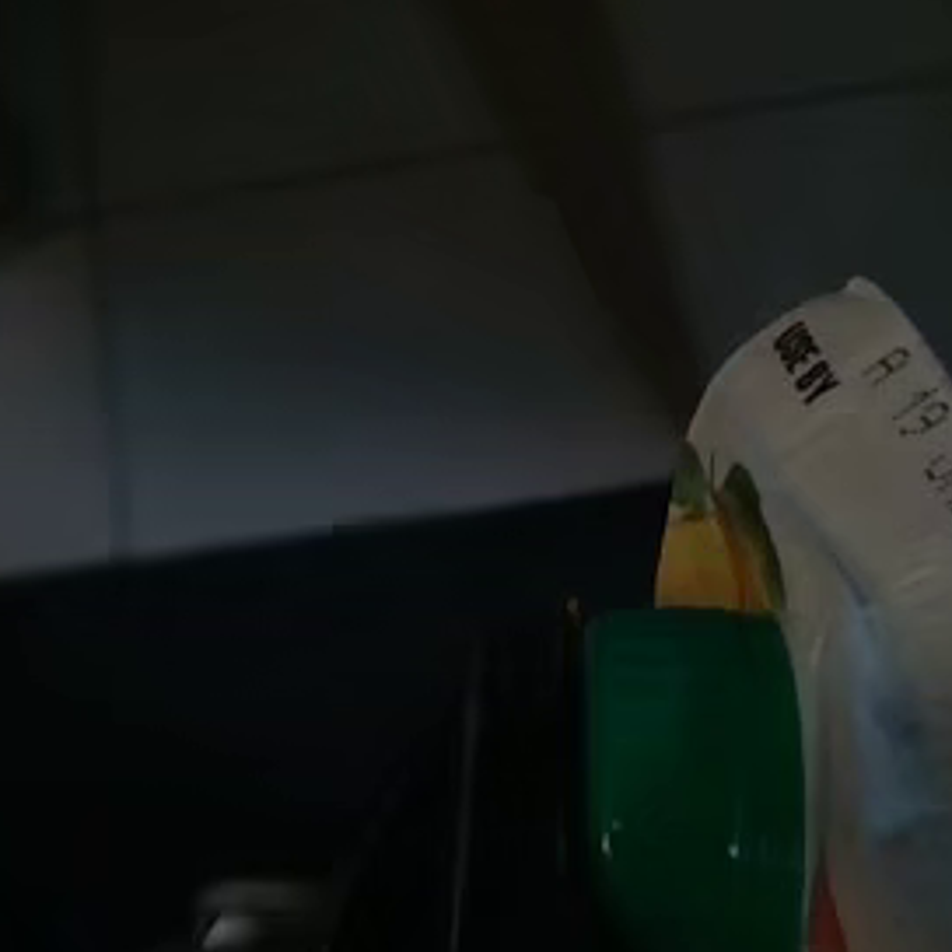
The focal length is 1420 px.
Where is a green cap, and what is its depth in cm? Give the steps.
Position in the image: (691, 691)
Endpoints: (589, 838), (803, 838)
Size in pixels = 803 − 589 = 214 px
Physical size ≈ 1.2 cm
Distance = focal length × physical size / size in pixels = 1420 × 1.2 / 214 = 8.0 cm
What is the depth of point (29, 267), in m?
0.693
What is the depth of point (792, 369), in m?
0.102
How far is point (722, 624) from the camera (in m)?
0.087
